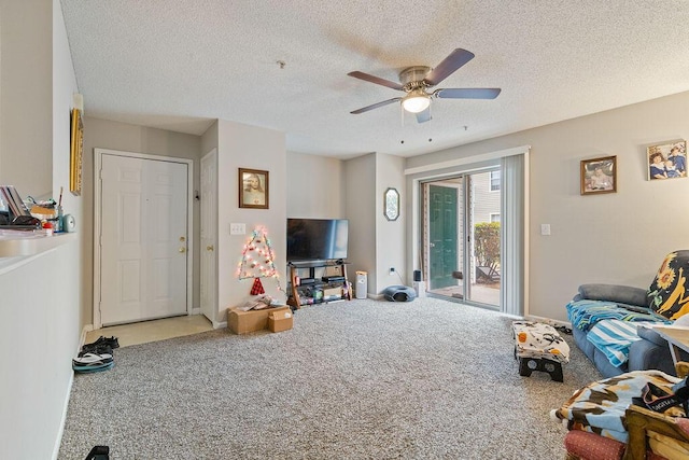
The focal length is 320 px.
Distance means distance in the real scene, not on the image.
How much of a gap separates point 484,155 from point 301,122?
260cm

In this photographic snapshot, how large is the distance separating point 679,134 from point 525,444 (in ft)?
10.7

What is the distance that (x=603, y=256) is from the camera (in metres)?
3.45

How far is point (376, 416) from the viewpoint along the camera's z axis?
195 cm

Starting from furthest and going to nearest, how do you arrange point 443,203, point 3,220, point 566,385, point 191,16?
point 443,203
point 566,385
point 191,16
point 3,220

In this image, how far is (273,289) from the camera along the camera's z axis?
13.4ft

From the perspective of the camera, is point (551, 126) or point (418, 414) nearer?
point (418, 414)

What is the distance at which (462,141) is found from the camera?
185 inches

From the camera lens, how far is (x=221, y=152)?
3691 mm

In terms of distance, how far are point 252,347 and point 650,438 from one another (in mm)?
2831

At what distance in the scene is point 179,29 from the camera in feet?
6.83

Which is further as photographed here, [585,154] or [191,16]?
[585,154]

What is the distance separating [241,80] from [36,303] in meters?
2.20

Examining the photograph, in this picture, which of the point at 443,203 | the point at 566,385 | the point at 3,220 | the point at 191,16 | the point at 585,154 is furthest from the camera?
the point at 443,203

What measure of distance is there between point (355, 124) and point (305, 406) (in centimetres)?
308

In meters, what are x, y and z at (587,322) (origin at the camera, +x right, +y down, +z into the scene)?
(2.01, 0.77, 2.64)

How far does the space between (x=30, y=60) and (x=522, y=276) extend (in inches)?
192

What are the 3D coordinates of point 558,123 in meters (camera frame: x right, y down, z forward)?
(2.56, -1.27, 3.81)

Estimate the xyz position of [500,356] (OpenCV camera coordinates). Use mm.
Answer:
(1398, 1132, 2861)

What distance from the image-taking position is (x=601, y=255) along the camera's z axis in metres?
3.47

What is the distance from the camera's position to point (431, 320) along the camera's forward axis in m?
4.02

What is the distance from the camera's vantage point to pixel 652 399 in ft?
4.05

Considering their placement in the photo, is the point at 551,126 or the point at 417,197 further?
the point at 417,197
